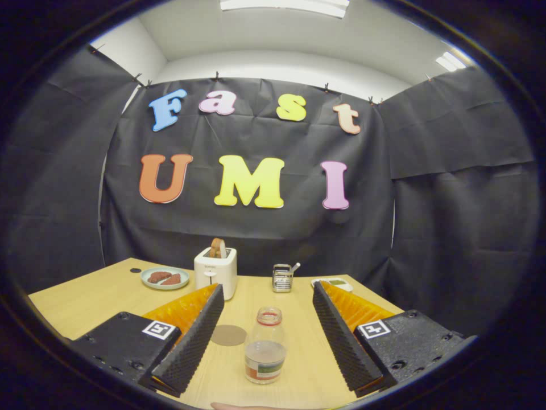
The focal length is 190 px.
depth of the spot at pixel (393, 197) Roughly 1030 mm.
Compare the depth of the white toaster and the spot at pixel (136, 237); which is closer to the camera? The white toaster.
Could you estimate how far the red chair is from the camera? Can't see any red chair.
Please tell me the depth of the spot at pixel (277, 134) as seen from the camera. Roughly 1006 mm.
